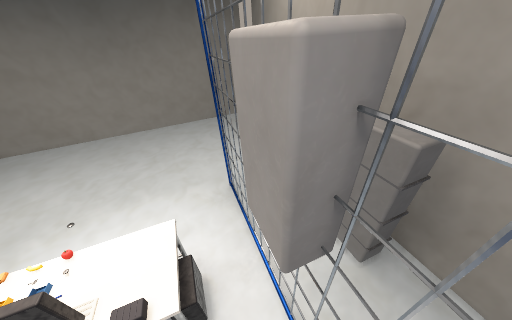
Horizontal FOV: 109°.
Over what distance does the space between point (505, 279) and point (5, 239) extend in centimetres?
590.4

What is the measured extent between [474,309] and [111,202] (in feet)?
16.159

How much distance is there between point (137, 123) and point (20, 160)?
2.784 meters

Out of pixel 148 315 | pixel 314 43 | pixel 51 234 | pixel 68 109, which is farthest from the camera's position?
pixel 68 109

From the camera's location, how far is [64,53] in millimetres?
4257

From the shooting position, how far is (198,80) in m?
5.598

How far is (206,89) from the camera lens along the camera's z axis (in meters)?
5.814

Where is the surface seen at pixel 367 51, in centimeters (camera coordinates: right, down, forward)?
(24.2, -23.6, 39.7)

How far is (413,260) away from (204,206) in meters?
2.876

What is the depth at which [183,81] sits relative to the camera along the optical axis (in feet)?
17.914

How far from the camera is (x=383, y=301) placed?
6.074 ft

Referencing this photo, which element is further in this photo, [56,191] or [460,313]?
[56,191]

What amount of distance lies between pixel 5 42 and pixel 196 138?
426.6 centimetres

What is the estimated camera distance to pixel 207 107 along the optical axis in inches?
240.56

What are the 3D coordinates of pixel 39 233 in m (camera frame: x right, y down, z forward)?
(-3.282, 1.114, 2.773)

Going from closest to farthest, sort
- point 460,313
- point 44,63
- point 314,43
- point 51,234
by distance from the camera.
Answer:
point 314,43
point 460,313
point 51,234
point 44,63

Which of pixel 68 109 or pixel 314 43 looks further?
pixel 68 109

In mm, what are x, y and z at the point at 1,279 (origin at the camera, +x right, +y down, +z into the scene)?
(-2072, 973, 1490)

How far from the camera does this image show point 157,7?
4452mm

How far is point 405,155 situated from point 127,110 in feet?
20.965

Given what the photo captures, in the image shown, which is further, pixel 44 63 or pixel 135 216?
pixel 44 63

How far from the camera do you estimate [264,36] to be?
435 mm

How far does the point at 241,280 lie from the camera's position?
208.4 cm
